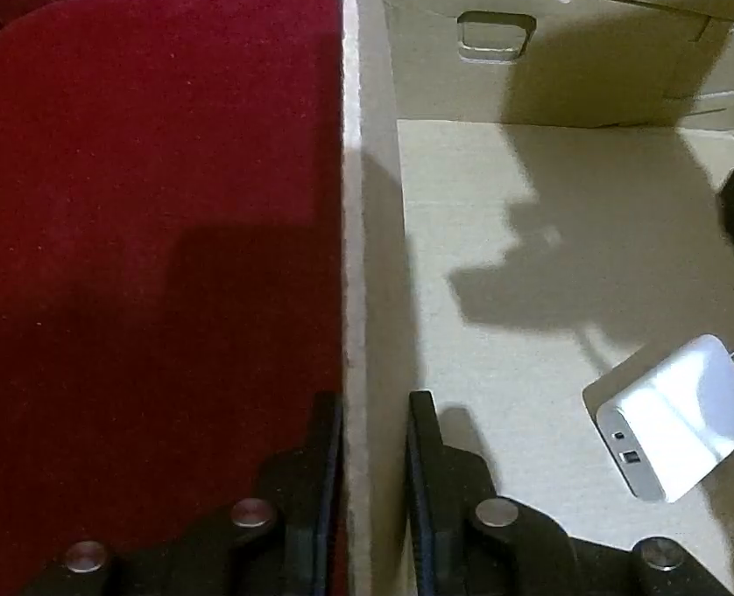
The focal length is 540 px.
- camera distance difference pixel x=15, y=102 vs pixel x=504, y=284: 0.047 m
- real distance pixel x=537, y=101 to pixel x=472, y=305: 0.095 m
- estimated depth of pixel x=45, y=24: 0.283 m
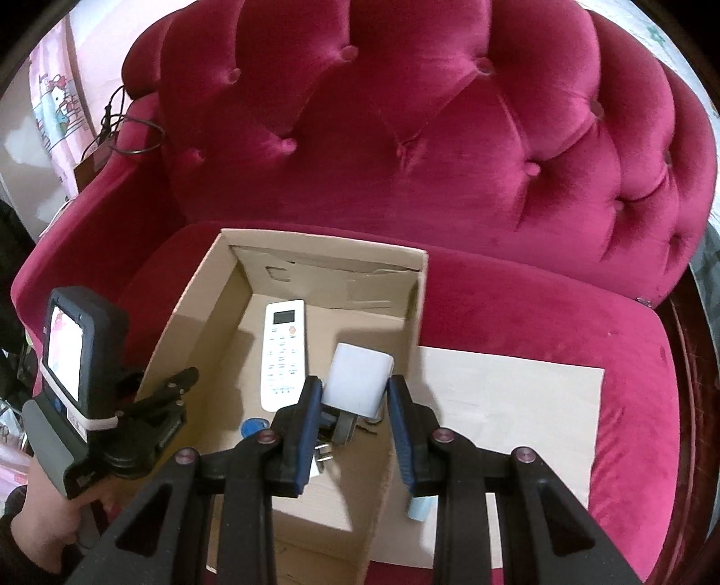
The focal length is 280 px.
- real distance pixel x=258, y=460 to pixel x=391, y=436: 0.215 m
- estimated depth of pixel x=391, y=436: 0.253 m
